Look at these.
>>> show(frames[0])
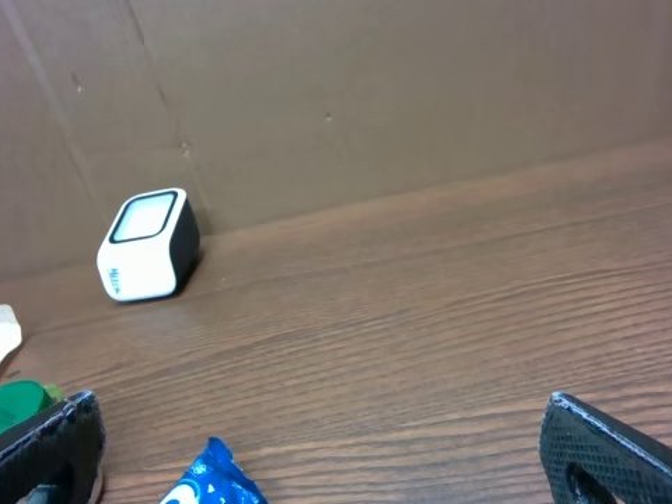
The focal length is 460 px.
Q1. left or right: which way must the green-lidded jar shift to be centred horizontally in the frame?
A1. right

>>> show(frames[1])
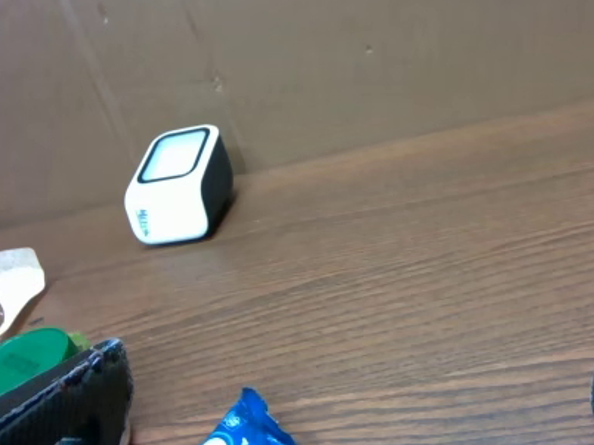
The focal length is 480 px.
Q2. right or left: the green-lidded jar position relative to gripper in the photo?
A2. left

